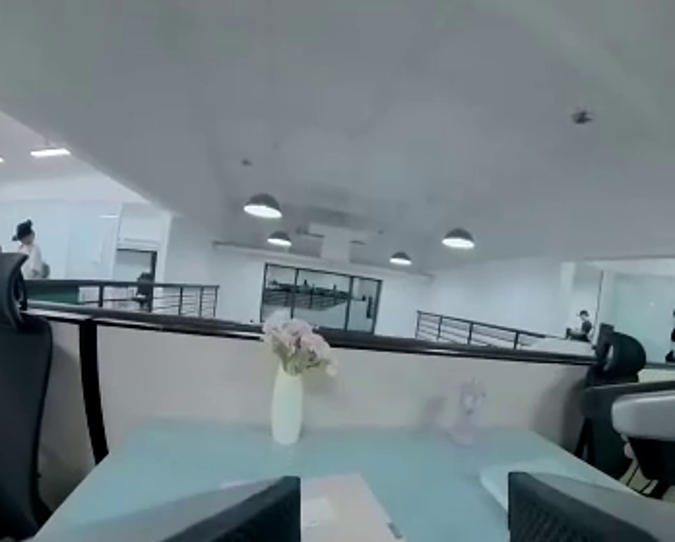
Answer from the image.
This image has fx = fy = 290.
Relative to the camera, pixel column 253, row 80 is deeper than pixel column 565, row 432 by 232 centimeters.
Of pixel column 551, row 364 and pixel column 666, row 304, the shallower in depth is pixel column 551, row 364.
Between pixel column 276, row 414 and pixel column 400, row 525, the more distant from the lens is pixel column 276, row 414.
